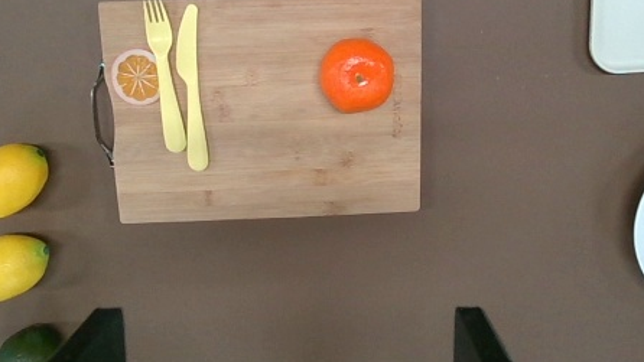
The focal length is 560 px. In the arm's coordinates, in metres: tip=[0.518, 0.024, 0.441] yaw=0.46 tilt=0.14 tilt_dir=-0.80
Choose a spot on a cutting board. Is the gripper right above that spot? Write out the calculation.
Cutting board: at (288, 156)
Going straight down, the gripper lands at: (298, 76)
Offset right in the picture ≈ -0.014 m
Offset up in the picture ≈ -0.086 m
Picture right, in the arm's axes = (cos(yaw), sin(yaw)) = (cos(0.46), sin(0.46)) = (0.896, 0.444)
Picture up, in the arm's axes = (-sin(yaw), cos(yaw)) = (-0.444, 0.896)
Move = offset right × picture right + offset up × picture up = -0.014 × (0.896, 0.444) + (-0.086) × (-0.444, 0.896) = (0.026, -0.083) m
New position = tip + move = (0.518, 0.024) + (0.026, -0.083) = (0.544, -0.059) m
Length of the move = √(0.026² + (-0.083)²) = 0.087 m
Lined up (within 0.02 m)? 0.087 ≥ 0.02, so no
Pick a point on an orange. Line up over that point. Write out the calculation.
Orange: at (355, 72)
Going straight down, the gripper lands at: (298, 76)
Offset right in the picture ≈ 0.055 m
Offset up in the picture ≈ 0.012 m
Picture right, in the arm's axes = (cos(yaw), sin(yaw)) = (cos(0.46), sin(0.46)) = (0.896, 0.444)
Picture up, in the arm's axes = (-sin(yaw), cos(yaw)) = (-0.444, 0.896)
Move = offset right × picture right + offset up × picture up = 0.055 × (0.896, 0.444) + 0.012 × (-0.444, 0.896) = (0.044, 0.035) m
New position = tip + move = (0.518, 0.024) + (0.044, 0.035) = (0.562, 0.059) m
Length of the move = √(0.044² + 0.035²) = 0.056 m
Lined up before the move (within 0.02 m)? 0.056 ≥ 0.02, so no
